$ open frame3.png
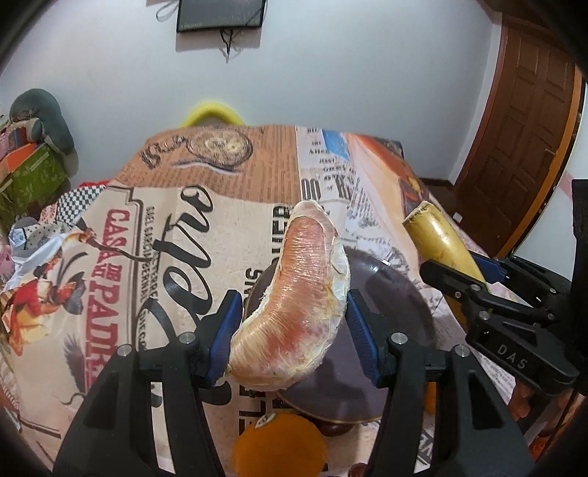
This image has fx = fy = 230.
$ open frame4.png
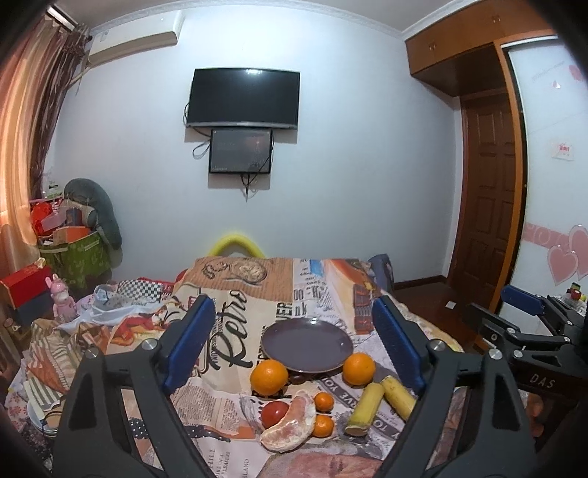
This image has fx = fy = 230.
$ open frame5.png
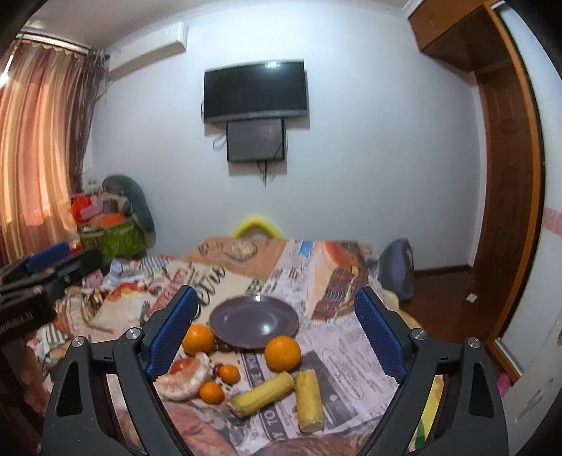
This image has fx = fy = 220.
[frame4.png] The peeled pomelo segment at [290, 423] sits 9 inches from the camera.
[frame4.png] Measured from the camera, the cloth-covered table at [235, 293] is 24 inches away.
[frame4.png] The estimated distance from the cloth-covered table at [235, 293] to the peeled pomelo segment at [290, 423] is 17 inches.
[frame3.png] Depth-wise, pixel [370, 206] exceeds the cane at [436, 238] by 8 inches.
